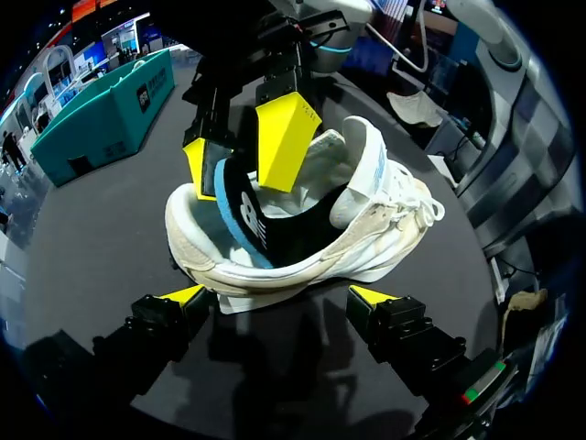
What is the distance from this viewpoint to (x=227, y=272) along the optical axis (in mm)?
96

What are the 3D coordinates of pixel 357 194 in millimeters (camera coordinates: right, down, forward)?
(34, -12, 89)

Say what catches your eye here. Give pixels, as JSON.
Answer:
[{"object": "insole", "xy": [240, 206]}]

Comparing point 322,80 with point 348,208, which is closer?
point 348,208

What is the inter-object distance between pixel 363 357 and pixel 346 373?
0.079 ft

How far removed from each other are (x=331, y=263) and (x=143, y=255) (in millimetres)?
207

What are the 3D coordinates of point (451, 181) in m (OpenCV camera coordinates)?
(0.815, -0.190, 0.685)

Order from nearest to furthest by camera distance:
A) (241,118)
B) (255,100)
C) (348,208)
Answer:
(348,208), (241,118), (255,100)

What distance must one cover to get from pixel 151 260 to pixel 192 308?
14.3 cm

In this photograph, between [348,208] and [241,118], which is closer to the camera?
[348,208]

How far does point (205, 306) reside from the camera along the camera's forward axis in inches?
3.97

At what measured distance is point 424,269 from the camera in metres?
0.205

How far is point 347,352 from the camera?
0.153 meters

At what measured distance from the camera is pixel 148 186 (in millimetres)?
228

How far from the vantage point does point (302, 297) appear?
0.590 feet

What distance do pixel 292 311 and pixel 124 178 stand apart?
32.2cm

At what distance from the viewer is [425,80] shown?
2.540m

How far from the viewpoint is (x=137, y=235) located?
0.189 metres
